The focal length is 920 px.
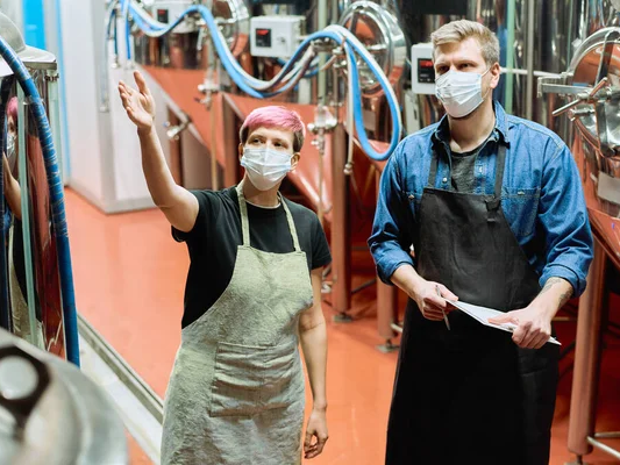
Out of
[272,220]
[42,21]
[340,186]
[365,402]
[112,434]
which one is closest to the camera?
[112,434]

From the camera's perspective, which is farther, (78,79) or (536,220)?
(78,79)

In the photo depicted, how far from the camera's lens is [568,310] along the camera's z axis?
3.98m

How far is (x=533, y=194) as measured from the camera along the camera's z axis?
1799 millimetres

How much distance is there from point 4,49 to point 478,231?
95 centimetres

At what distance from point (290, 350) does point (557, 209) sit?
0.58 m

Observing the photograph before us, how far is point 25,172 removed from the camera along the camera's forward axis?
1.69 metres

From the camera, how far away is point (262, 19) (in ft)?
12.7

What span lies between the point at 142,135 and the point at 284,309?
427mm

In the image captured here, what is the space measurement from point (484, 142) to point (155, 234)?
3516mm

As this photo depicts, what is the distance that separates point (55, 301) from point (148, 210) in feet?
12.7

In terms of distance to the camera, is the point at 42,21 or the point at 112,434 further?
the point at 42,21

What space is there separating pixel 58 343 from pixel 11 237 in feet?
0.81

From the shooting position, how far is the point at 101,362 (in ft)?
11.8

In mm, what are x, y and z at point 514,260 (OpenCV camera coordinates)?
(406, 57, 1822)

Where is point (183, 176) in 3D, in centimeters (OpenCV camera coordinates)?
(-74, -33, 538)

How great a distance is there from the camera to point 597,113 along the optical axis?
2.24 m

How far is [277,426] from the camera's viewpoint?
173 centimetres

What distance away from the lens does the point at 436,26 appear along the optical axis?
3022 mm

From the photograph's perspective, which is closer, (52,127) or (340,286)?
(52,127)

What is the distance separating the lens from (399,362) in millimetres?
1993

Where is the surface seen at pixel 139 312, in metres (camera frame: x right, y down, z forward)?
(-0.74, 0.34, 3.98)

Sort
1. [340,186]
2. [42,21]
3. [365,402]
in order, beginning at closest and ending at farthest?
1. [365,402]
2. [340,186]
3. [42,21]
